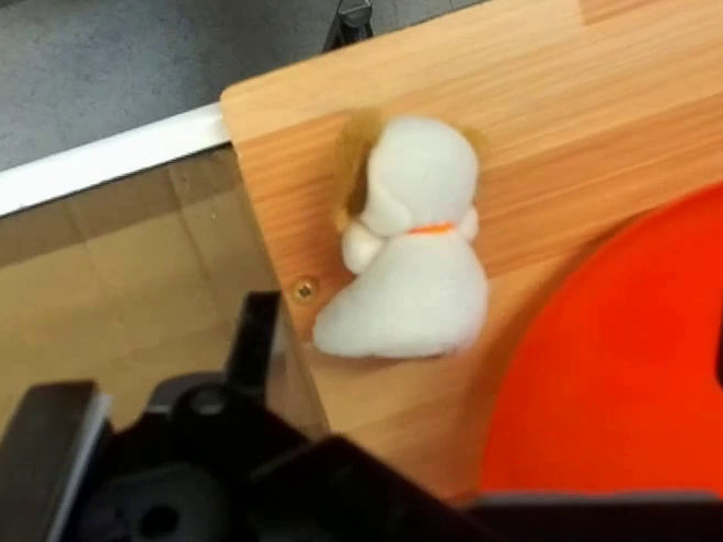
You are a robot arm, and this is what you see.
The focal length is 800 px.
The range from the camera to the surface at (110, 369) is 33.8 centimeters.
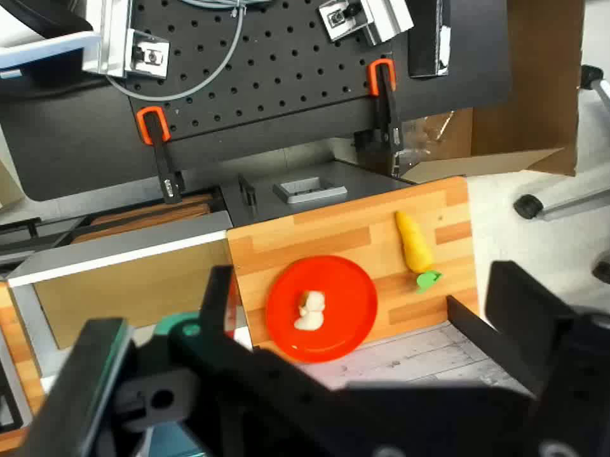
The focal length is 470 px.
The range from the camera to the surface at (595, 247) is 150.0 centimeters.
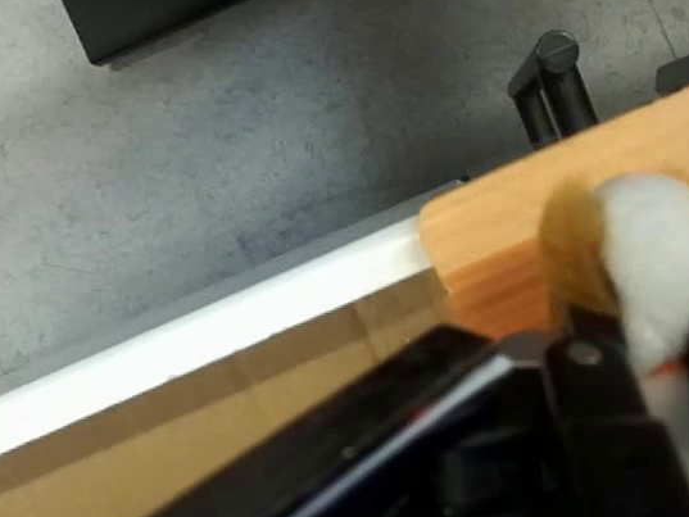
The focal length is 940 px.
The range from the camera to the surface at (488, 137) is 75.4 centimeters.
